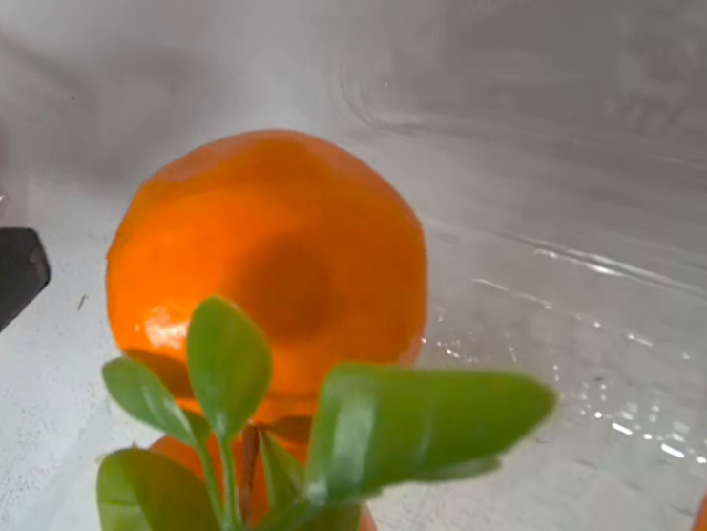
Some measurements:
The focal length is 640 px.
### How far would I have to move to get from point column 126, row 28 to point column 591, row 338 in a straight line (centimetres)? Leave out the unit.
24.0

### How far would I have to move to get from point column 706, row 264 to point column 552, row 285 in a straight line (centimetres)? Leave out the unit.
3.7

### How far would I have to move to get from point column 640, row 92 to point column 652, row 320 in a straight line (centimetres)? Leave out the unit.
6.0

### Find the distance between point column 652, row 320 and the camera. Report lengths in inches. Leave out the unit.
7.6

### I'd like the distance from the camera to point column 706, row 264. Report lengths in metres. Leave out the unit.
0.188

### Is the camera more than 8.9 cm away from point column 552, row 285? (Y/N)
Y

